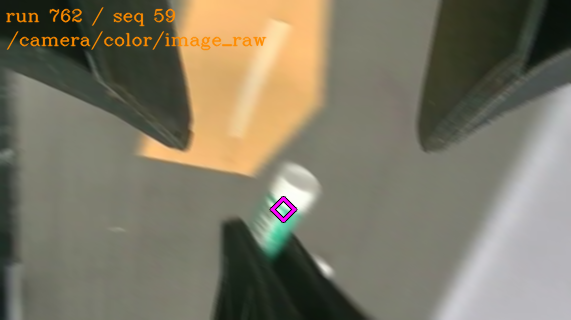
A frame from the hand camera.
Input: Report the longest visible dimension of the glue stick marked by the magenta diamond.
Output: That's around 4.3 cm.
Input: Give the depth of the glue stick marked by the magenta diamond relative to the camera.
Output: Close to 21.2 cm.
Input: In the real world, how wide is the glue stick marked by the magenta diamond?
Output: I'd estimate 1.8 cm.
